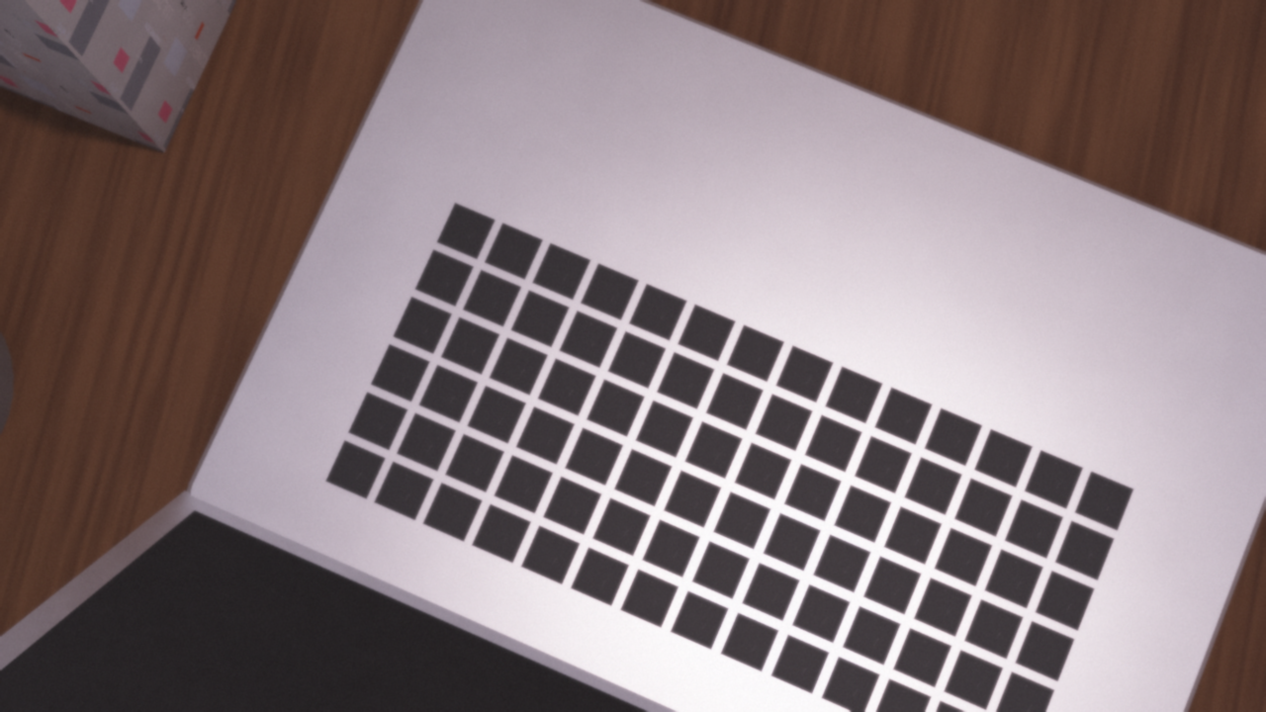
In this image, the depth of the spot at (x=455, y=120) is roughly 71.2cm.
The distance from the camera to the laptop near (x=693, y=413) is 69.0cm.
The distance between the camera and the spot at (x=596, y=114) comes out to 71.1cm.
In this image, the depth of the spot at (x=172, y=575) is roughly 63.5cm.
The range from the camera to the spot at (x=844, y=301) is 69.7cm.
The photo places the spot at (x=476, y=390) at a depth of 69.3cm.
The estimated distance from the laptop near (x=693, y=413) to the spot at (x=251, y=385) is 15.9cm.
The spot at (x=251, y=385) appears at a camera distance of 69.5cm.
